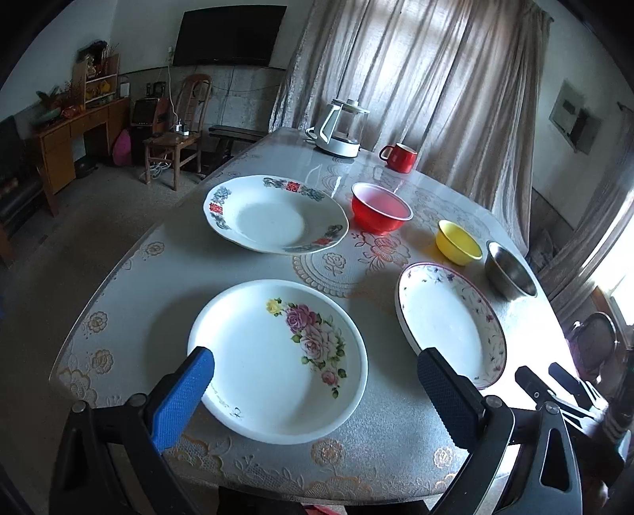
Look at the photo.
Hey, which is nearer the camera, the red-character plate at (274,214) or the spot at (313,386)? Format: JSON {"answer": "spot at (313,386)"}
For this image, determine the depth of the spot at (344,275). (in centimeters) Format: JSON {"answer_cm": 32}
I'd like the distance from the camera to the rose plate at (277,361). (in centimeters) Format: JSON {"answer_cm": 21}
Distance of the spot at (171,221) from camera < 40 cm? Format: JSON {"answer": true}
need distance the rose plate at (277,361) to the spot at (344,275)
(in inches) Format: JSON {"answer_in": 6}
